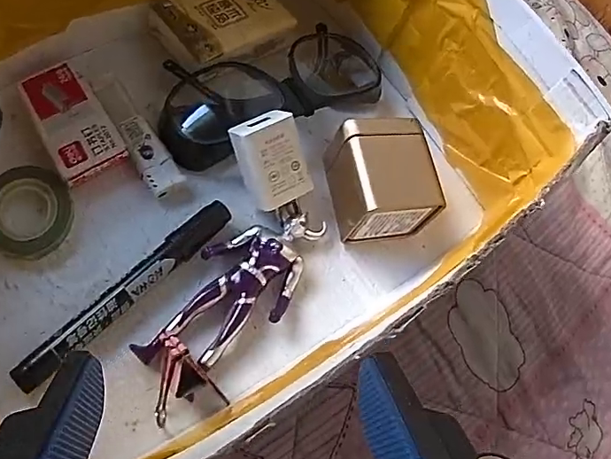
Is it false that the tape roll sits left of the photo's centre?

No

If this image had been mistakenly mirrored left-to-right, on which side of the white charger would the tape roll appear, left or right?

Right

